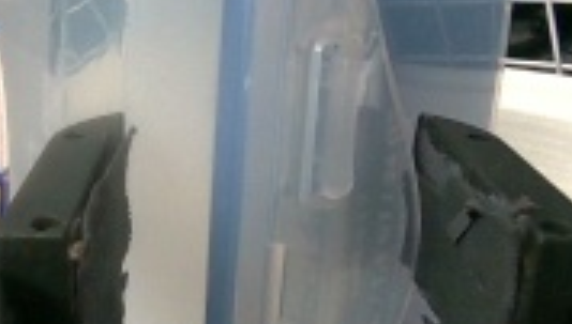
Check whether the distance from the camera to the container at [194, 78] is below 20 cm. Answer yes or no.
Yes
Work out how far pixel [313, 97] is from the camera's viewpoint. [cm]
9.0 cm
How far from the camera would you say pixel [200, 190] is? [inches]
3.7 in
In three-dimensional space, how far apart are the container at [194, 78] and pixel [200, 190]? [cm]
1.5 cm
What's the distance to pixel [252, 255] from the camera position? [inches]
3.5 in
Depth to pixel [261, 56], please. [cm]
8.4 cm
